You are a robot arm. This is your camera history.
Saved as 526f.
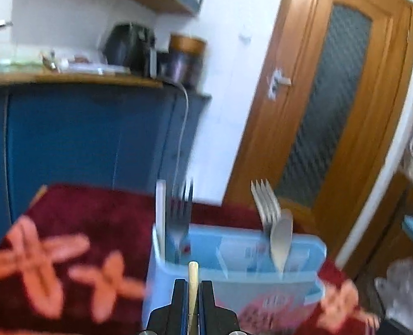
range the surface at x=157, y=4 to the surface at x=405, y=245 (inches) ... 67.7
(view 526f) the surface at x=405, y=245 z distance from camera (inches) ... 25.4
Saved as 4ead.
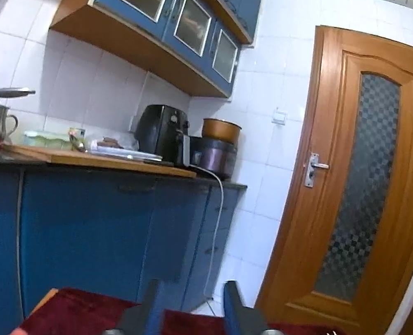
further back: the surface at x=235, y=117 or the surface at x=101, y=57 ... surface at x=235, y=117
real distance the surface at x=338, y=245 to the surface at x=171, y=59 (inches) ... 49.1
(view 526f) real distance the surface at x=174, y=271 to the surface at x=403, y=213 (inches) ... 26.0
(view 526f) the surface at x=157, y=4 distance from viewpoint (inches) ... 52.2
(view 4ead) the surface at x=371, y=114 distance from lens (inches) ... 46.2
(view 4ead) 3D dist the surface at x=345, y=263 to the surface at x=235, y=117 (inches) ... 42.4
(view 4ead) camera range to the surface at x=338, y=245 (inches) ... 46.3
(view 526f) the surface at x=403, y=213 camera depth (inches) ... 20.8
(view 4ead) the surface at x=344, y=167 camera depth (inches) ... 47.2
